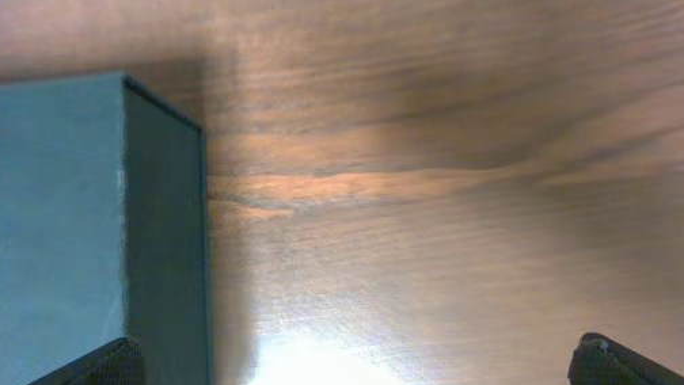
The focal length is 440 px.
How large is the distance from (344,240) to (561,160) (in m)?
0.131

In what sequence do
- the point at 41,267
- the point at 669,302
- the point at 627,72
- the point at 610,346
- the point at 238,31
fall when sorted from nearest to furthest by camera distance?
the point at 610,346, the point at 41,267, the point at 669,302, the point at 627,72, the point at 238,31

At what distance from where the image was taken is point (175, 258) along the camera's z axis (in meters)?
0.218

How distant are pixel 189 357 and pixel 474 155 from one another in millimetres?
187

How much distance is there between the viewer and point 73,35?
29.4cm

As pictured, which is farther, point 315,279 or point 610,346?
point 315,279

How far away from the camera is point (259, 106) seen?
27.1cm

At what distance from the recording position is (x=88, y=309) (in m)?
0.175

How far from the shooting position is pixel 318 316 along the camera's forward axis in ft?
0.814

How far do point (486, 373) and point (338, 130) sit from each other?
0.524ft

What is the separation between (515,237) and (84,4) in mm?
309

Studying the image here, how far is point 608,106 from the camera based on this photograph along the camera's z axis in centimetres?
24.5

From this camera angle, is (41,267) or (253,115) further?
(253,115)

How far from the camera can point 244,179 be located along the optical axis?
10.44 inches

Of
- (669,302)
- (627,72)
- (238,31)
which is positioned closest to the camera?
(669,302)

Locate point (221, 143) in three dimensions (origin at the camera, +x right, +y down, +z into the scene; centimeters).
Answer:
(-7.3, -3.0, 27.1)

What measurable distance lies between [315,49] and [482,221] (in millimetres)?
143

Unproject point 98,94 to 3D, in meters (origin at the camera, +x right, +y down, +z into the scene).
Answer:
(-0.103, -0.042, 0.190)

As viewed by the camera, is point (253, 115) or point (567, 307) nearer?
point (567, 307)

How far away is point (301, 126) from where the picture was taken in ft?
0.873

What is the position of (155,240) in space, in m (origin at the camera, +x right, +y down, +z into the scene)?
(-0.084, 0.022, 0.200)

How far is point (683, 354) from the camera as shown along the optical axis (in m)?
0.222

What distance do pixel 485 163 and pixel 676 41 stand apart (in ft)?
0.424
